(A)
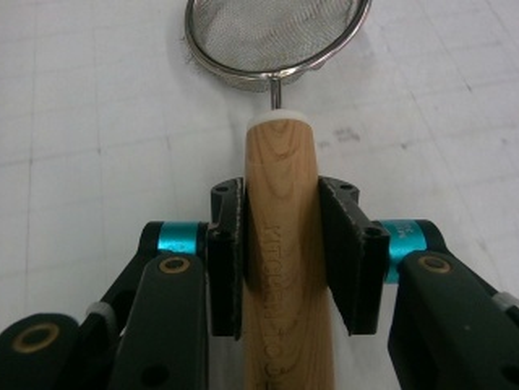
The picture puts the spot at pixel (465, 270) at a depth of 65 mm.
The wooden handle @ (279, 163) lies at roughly 91 mm from the camera.
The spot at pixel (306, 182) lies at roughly 91 mm from the camera.
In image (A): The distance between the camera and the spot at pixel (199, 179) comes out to 120 mm.
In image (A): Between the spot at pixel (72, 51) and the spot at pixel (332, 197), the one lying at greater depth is the spot at pixel (72, 51).
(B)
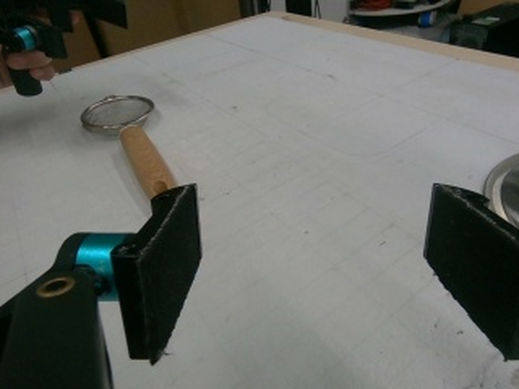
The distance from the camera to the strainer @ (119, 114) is 386 mm.
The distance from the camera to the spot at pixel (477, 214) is 79 mm.
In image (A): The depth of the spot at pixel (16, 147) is 121 mm.
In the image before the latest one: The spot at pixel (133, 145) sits 124 mm from the camera.
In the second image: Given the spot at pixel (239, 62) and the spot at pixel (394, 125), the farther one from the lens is the spot at pixel (239, 62).
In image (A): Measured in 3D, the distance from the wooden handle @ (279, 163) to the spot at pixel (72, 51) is 107 mm.
